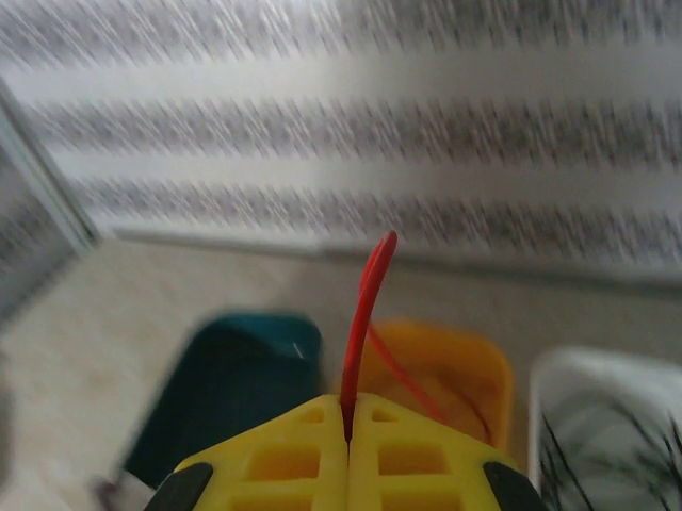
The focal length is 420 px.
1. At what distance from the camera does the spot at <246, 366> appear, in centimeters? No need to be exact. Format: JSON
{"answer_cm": 53}
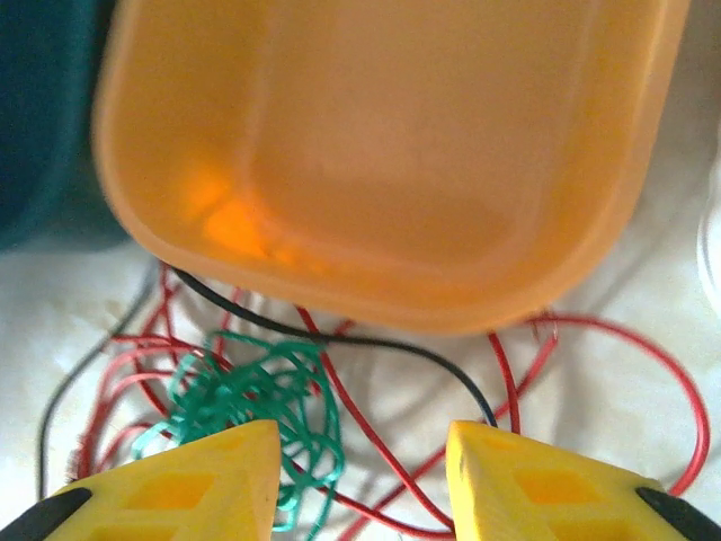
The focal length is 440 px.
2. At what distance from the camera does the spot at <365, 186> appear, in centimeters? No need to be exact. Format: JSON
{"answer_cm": 19}
